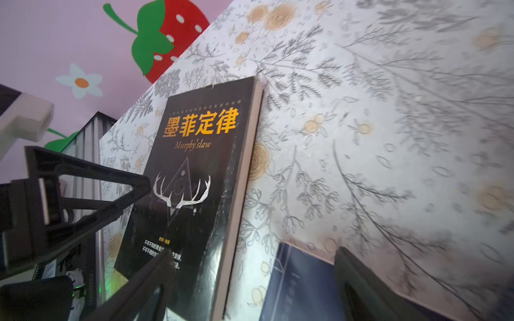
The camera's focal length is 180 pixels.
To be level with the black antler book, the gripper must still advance 0.071m.
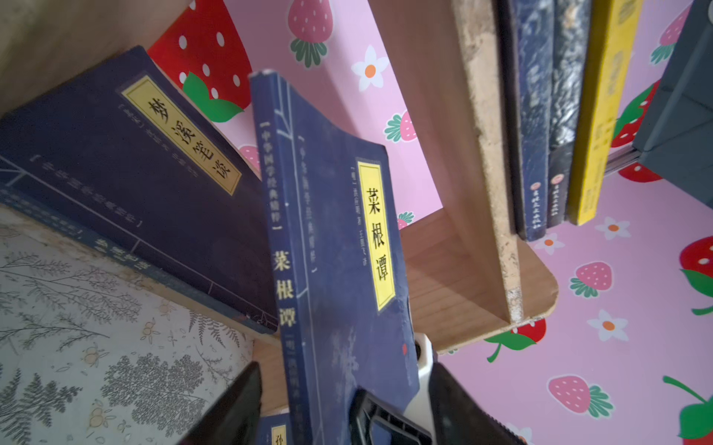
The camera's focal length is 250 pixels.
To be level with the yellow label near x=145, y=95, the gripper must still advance 0.143m.
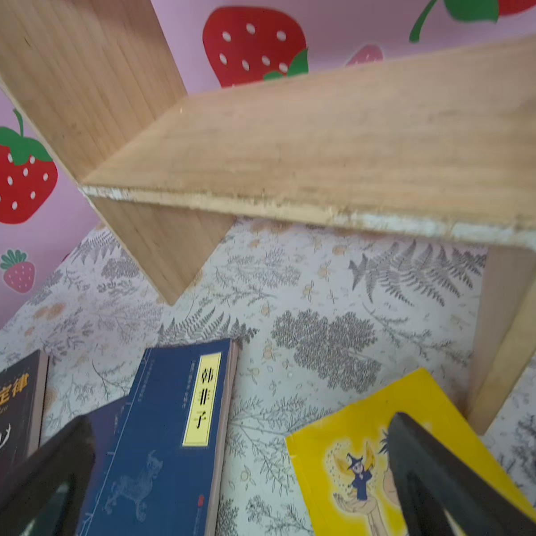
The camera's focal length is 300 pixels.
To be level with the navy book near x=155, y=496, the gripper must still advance 0.097m.
